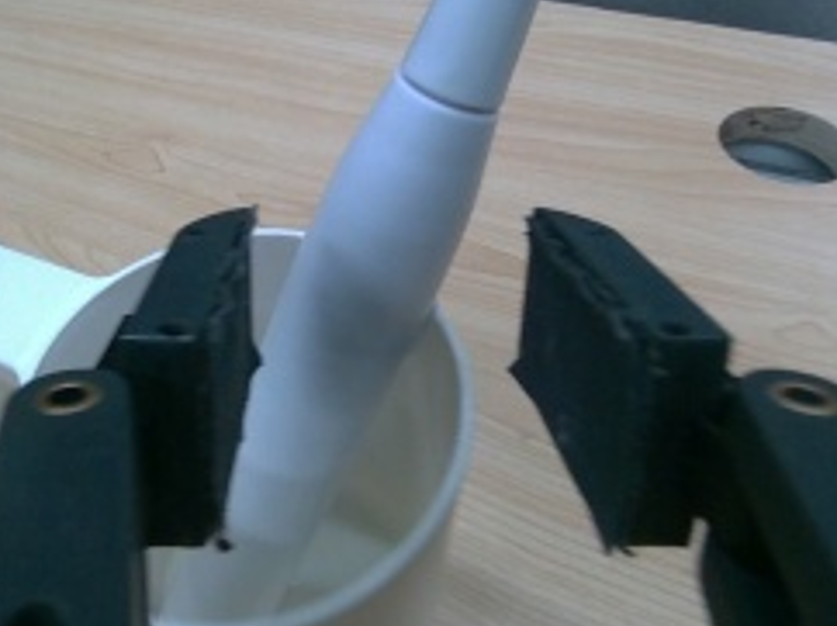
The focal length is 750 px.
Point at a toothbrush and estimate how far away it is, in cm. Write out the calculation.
Pixel: (351, 316)
Edges: (331, 187), (457, 243)
Size in the image = √((457 - 331)² + (243 - 187)²) = 138 px
Real size ≈ 2.2 cm
Depth = focal length × real size / size in the image = 750 × 2.2 / 138 = 12.0 cm
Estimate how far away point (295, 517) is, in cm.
14.0
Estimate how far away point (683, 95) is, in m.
0.329
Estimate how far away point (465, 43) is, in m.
0.106
